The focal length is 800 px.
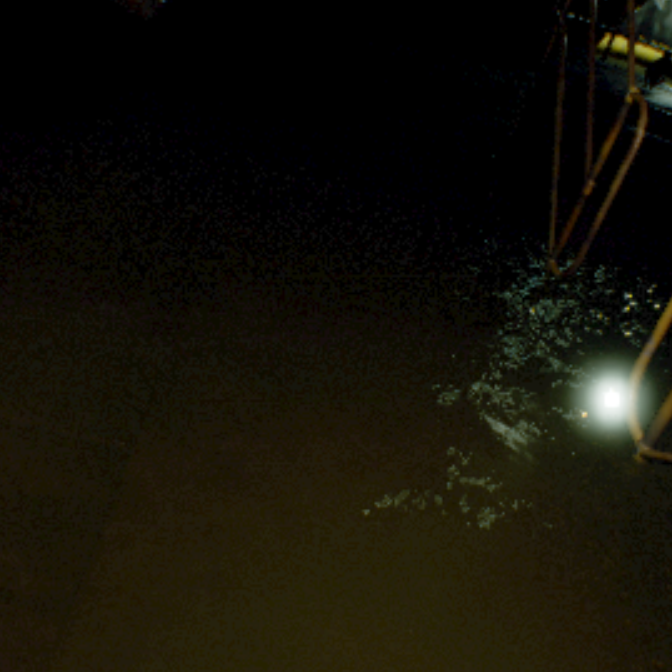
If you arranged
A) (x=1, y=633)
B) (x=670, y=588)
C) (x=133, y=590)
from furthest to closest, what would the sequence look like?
(x=670, y=588)
(x=133, y=590)
(x=1, y=633)

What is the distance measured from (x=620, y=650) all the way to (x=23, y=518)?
1.65 metres

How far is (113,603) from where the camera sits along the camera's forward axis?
199 cm

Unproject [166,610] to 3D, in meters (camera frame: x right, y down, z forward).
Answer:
(-0.39, 0.65, 2.01)

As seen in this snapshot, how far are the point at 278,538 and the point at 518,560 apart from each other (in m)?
0.77

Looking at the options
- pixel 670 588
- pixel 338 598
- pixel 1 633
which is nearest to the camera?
pixel 1 633

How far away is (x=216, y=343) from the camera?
3031 mm

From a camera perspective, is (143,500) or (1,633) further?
(143,500)

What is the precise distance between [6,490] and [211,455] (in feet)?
2.09

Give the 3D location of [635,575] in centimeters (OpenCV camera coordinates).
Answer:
(100, 80, 258)

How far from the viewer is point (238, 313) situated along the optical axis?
3.26 meters

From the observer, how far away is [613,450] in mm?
2963

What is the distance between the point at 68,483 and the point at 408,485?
106cm

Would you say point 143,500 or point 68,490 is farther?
point 143,500

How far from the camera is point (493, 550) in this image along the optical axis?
250 centimetres

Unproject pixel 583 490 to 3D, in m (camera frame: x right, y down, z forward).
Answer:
(0.93, 0.58, 2.91)

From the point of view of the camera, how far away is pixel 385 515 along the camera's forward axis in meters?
2.50

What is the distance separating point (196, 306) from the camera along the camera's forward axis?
3208mm

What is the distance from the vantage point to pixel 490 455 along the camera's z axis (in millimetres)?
2925

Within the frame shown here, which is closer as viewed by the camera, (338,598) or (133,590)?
(133,590)

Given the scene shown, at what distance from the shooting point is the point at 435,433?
9.66ft

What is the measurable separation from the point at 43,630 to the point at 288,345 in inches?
62.1

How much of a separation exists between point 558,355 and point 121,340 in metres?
2.00
